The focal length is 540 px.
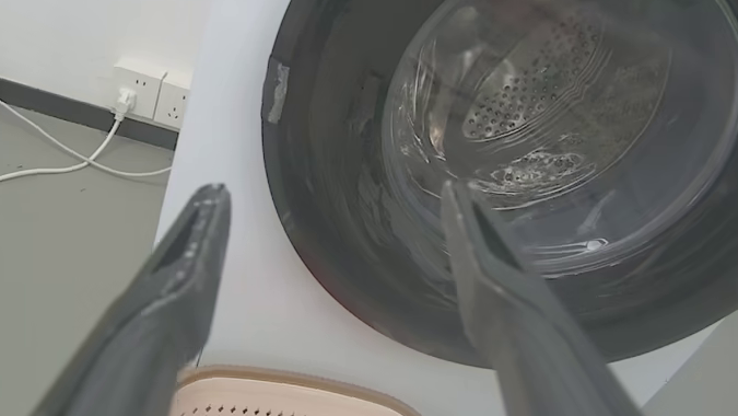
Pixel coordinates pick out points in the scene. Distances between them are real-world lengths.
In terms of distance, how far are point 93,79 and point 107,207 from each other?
0.337 meters

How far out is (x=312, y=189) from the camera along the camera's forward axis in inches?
18.36

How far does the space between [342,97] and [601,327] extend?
1.154ft

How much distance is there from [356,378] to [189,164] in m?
0.332

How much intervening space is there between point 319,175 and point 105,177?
75.3 cm

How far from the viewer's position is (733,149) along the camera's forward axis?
1.548ft

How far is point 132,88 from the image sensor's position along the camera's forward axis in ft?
3.675

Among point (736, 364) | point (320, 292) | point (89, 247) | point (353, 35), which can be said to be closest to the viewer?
point (353, 35)

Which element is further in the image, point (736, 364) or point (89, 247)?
point (736, 364)

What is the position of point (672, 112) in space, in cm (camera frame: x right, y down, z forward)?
(27.7, -8.8, 48.9)

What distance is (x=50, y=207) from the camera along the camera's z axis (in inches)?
36.36

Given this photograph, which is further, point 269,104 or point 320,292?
point 320,292

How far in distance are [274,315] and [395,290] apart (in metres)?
0.149

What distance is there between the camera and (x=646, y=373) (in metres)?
0.676

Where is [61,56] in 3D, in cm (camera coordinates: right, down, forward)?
(-65.2, -32.1, 108.7)

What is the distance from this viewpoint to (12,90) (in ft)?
3.670

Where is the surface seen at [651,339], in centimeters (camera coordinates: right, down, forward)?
(28.3, 13.2, 55.5)

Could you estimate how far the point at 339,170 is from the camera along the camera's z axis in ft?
1.526

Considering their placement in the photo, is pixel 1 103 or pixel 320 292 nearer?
pixel 320 292

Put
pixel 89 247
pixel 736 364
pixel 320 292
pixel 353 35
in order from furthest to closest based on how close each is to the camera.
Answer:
1. pixel 736 364
2. pixel 89 247
3. pixel 320 292
4. pixel 353 35

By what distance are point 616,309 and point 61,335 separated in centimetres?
69.1

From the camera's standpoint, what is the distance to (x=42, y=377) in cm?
66.1

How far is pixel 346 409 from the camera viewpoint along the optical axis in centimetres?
62.1
